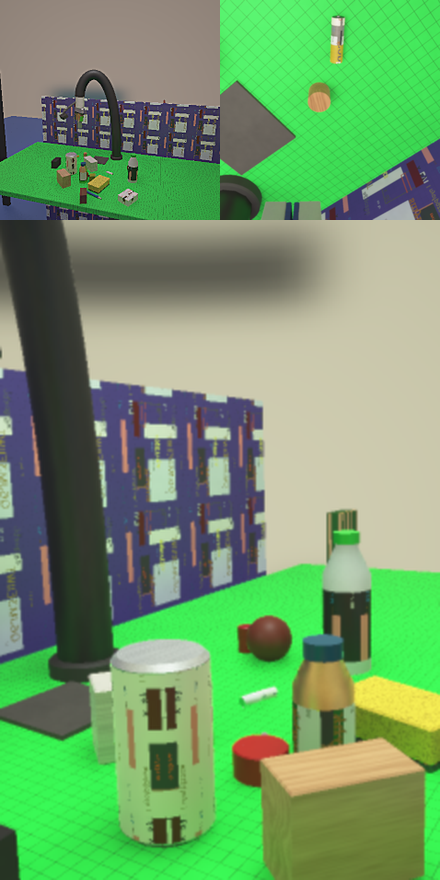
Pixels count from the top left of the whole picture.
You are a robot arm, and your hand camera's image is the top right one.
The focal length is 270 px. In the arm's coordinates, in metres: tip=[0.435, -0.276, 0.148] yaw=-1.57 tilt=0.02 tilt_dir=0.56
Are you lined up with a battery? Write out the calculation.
Battery: pixel (337, 39)
Going straight down, the gripper lands at: (311, 54)
Gap right in the picture: about 0.029 m
Gap up in the picture: about 0.022 m
Picture right, in the arm's axes = (cos(yaw), sin(yaw)) = (cos(-1.57), sin(-1.57)) = (0.001, -1.000)
Picture up, in the arm's axes = (-sin(yaw), cos(yaw)) = (1.000, 0.001)
Move = gap right * picture right + gap up * picture up = 0.029 * (0.001, -1.000) + 0.022 * (1.000, 0.001) = (0.022, -0.029) m
New position = tip + move = (0.435, -0.276) + (0.022, -0.029) = (0.457, -0.305) m
Length of the move = sqrt(0.022^2 + (-0.029)^2) = 0.036 m
Lined up (within 0.02 m)? 0.036 >= 0.02, so no
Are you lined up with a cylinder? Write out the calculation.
Cylinder: pixel (319, 97)
Going straight down, the gripper lands at: (311, 54)
Gap right in the picture: about 0.011 m
Gap up in the picture: about -0.042 m
Picture right, in the arm's axes = (cos(yaw), sin(yaw)) = (cos(-1.57), sin(-1.57)) = (0.001, -1.000)
Picture up, in the arm's axes = (-sin(yaw), cos(yaw)) = (1.000, 0.001)
Move = gap right * picture right + gap up * picture up = 0.011 * (0.001, -1.000) + (-0.042) * (1.000, 0.001) = (-0.042, -0.011) m
New position = tip + move = (0.435, -0.276) + (-0.042, -0.011) = (0.393, -0.287) m
Length of the move = sqrt((-0.042)^2 + (-0.011)^2) = 0.043 m
Lined up (within 0.02 m)? 0.043 >= 0.02, so no
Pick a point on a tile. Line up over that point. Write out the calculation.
Tile: pixel (239, 129)
Going straight down, the gripper lands at: (311, 54)
Gap right in the picture: about -0.095 m
Gap up in the picture: about -0.103 m
Picture right, in the arm's axes = (cos(yaw), sin(yaw)) = (cos(-1.57), sin(-1.57)) = (0.001, -1.000)
Picture up, in the arm's axes = (-sin(yaw), cos(yaw)) = (1.000, 0.001)
Move = gap right * picture right + gap up * picture up = -0.095 * (0.001, -1.000) + (-0.103) * (1.000, 0.001) = (-0.103, 0.095) m
New position = tip + move = (0.435, -0.276) + (-0.103, 0.095) = (0.332, -0.181) m
Length of the move = sqrt((-0.103)^2 + 0.095^2) = 0.140 m
Lined up already (within 0.02 m)? 0.140 >= 0.02, so no
